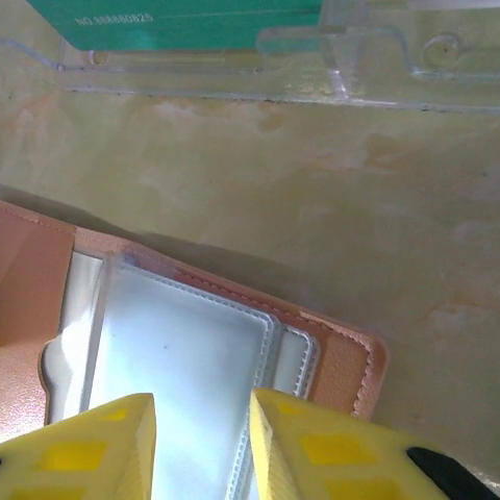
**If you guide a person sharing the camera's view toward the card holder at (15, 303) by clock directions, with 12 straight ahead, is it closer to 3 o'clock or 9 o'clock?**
9 o'clock

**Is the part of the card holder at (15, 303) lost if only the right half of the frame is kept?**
yes

